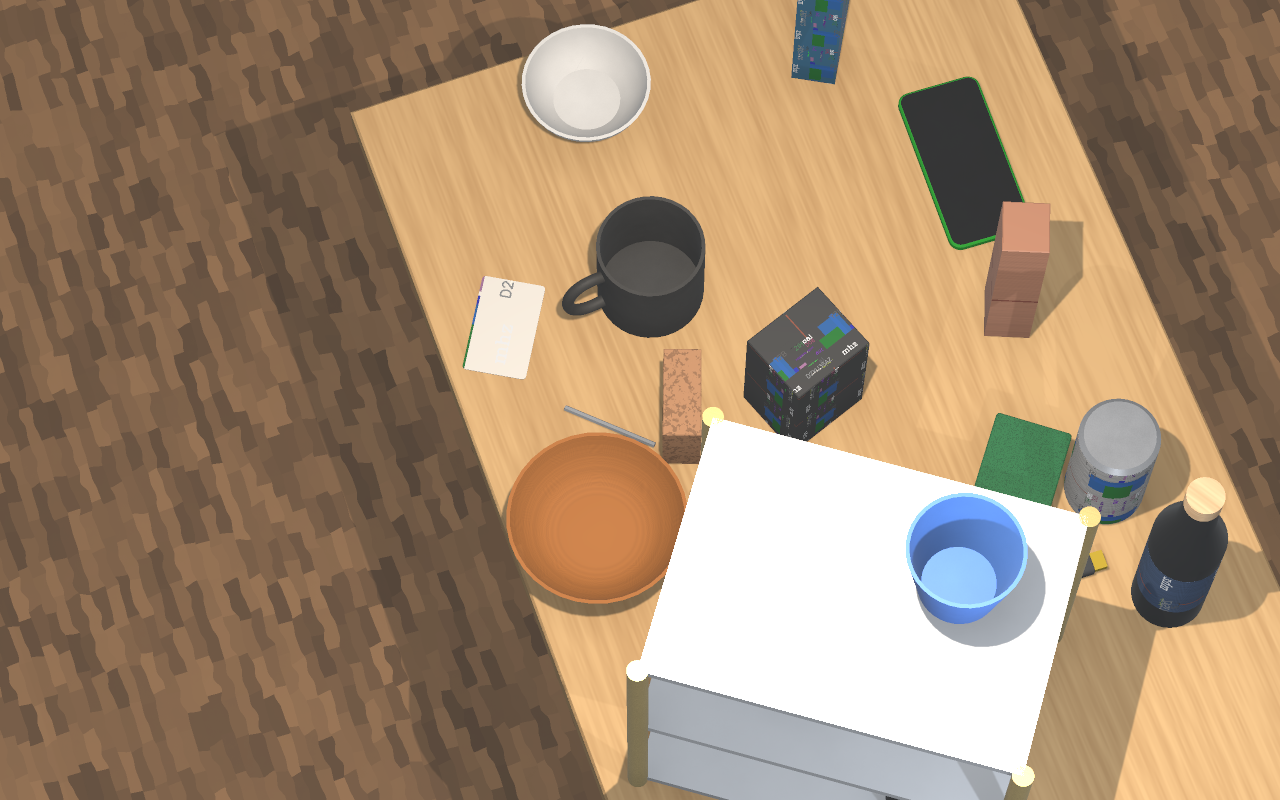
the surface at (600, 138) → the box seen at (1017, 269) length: 0.39 m.
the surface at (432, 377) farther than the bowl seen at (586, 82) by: 0.73 m.
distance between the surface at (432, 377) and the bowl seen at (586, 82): 0.79 m.
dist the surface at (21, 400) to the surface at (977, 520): 1.50 m.
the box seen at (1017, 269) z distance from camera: 3.12 m.
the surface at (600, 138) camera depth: 3.28 m.
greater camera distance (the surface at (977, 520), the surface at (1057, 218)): The surface at (1057, 218).
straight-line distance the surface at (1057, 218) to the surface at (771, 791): 0.56 m.
